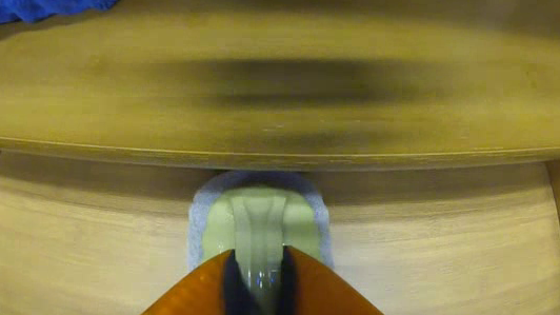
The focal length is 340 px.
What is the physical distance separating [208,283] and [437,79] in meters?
0.137

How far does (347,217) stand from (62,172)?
8.42 inches

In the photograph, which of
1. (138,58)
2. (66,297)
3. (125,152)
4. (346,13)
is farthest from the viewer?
(66,297)

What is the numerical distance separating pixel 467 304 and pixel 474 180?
0.109 m

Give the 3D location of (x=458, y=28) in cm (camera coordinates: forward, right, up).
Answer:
(16.5, 10.4, 8.0)

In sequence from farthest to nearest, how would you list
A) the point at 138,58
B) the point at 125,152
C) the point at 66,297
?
1. the point at 66,297
2. the point at 138,58
3. the point at 125,152

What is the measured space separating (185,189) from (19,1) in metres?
0.173

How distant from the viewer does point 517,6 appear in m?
0.186

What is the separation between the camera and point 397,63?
0.147 metres

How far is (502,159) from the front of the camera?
12.9 centimetres

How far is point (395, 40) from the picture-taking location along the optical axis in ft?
0.510

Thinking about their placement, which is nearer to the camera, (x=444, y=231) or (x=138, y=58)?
(x=138, y=58)

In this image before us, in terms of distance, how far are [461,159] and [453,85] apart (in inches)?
1.66

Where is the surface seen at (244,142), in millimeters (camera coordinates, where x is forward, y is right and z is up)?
(125, -13, 6)

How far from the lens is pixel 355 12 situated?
0.167m

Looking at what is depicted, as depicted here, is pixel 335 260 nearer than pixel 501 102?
No

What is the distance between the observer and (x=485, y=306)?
0.640 feet

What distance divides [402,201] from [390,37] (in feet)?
0.425

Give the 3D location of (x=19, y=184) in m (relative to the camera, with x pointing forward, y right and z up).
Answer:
(0.223, -0.210, -0.033)

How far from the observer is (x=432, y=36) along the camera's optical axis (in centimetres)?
15.9

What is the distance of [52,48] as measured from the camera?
0.147 meters

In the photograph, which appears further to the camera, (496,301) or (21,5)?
(496,301)

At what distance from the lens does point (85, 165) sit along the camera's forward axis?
0.233 metres
